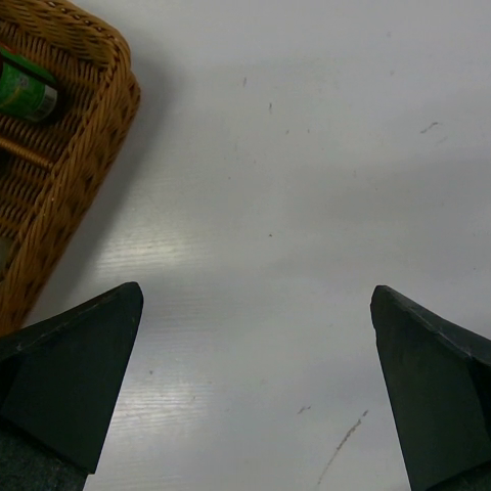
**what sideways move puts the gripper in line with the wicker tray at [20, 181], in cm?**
23.0 cm left.

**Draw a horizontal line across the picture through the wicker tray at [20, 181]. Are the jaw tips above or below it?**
Below.

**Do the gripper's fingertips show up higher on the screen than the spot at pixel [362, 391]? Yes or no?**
Yes.

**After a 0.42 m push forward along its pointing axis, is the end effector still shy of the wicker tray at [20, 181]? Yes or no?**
No.

